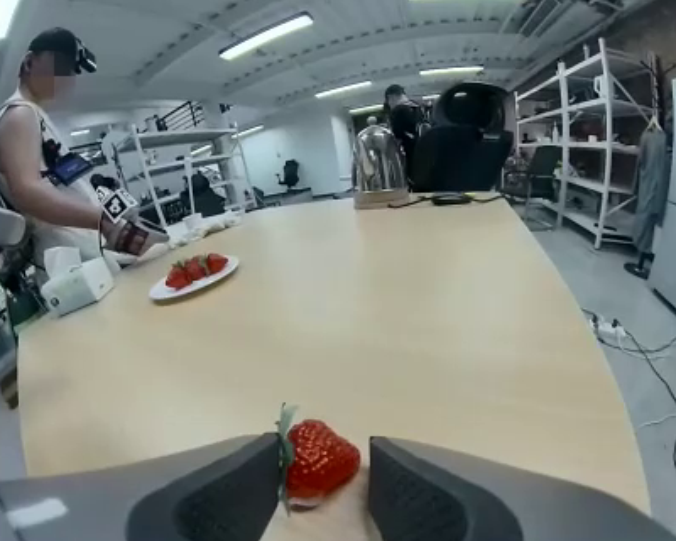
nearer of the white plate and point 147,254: white plate
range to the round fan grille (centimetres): no round fan grille in this image
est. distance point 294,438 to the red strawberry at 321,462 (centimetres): 1.6
